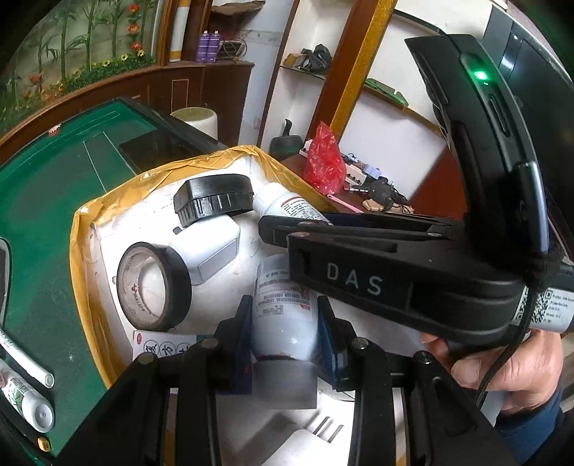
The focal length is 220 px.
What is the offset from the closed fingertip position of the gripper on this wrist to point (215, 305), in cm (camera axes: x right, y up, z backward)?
(-4.9, -1.0, -1.8)

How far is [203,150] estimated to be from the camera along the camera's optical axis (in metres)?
0.261

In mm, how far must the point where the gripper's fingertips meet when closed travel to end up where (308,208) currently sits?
63

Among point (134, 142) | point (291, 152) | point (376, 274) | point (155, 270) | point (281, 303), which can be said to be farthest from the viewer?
point (291, 152)

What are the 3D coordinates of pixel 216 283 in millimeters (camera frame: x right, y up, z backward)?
(-51, -30, -156)

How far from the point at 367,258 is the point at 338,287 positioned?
0.045 ft

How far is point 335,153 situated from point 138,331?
0.981m

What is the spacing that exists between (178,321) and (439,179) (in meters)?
1.194

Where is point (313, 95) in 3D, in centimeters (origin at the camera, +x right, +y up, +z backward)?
(16.0, 81.7, -103.2)

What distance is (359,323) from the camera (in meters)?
0.156

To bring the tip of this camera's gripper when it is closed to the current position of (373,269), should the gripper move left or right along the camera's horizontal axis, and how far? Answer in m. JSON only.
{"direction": "right", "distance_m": 0.024}

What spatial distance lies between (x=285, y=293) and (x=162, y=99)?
4.620ft

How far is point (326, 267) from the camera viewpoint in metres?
0.067

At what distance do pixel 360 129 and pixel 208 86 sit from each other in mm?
924

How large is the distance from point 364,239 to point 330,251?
0.042 ft

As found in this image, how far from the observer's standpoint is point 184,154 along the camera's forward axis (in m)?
0.252

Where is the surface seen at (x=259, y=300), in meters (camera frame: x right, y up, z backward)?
(-0.012, -0.027, -0.100)

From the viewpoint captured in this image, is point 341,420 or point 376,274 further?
point 341,420

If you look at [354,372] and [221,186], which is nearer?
[354,372]

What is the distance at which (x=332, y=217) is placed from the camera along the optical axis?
0.493 ft

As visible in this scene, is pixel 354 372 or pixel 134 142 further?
pixel 134 142

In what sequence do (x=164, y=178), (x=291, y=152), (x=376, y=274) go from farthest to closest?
(x=291, y=152)
(x=164, y=178)
(x=376, y=274)

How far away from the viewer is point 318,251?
6.8cm

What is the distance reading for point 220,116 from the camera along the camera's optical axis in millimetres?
1291

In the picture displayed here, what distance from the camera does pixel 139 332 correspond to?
9.6 centimetres

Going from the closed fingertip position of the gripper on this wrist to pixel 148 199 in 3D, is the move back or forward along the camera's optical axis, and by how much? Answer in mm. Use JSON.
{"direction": "forward", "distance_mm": 32}

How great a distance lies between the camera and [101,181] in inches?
7.87
